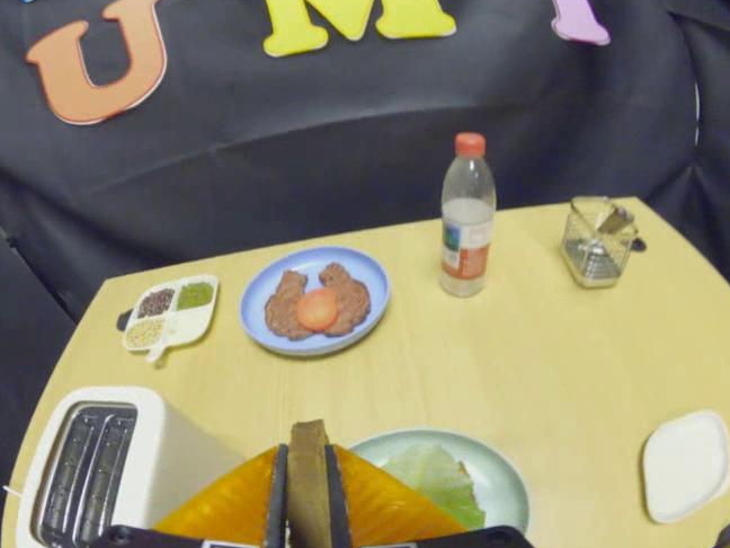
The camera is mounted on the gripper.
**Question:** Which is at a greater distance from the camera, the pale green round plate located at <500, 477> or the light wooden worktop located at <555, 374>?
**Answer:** the light wooden worktop

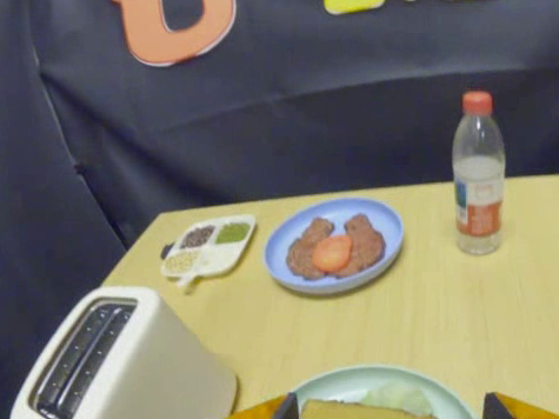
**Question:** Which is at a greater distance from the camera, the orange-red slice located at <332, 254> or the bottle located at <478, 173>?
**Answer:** the orange-red slice

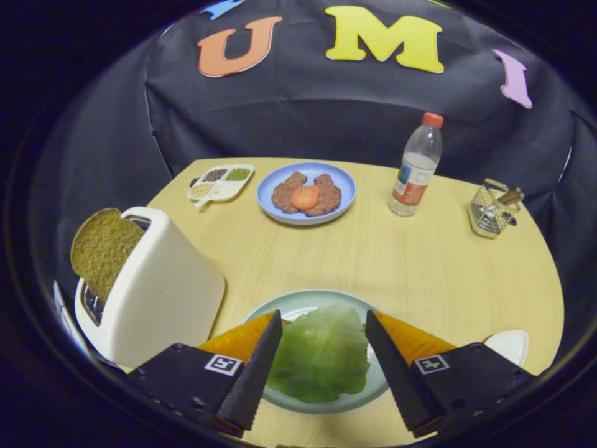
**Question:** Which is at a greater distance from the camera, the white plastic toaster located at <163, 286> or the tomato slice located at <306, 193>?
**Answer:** the tomato slice

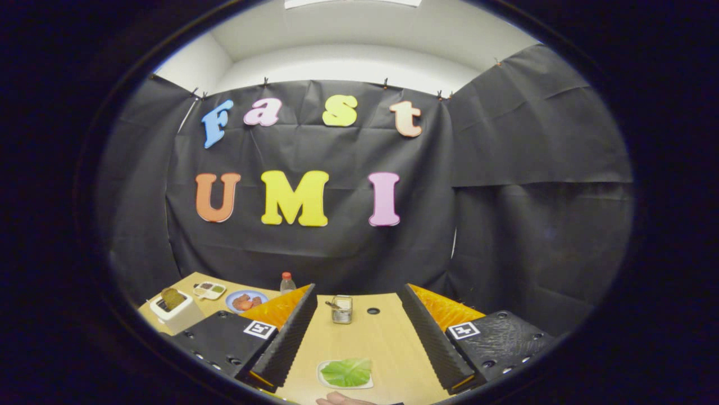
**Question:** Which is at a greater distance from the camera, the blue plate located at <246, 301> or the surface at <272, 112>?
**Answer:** the surface at <272, 112>

